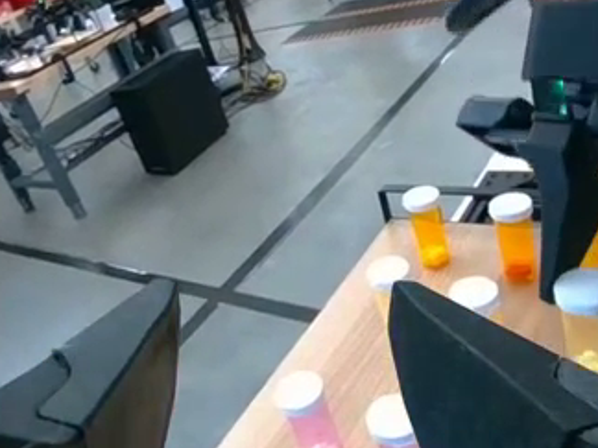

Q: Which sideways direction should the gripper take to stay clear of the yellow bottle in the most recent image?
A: left
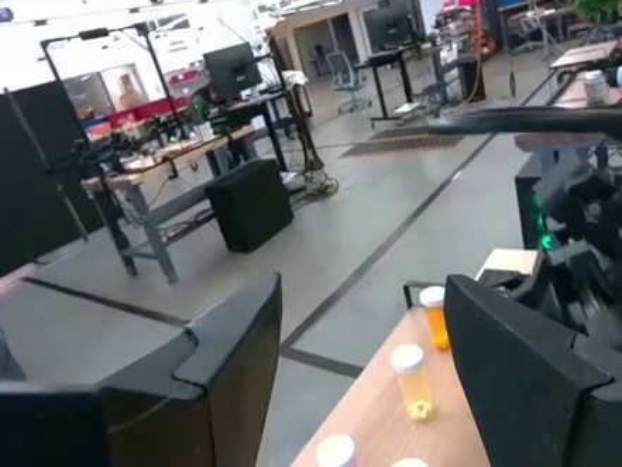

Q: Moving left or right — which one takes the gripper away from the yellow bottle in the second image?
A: left
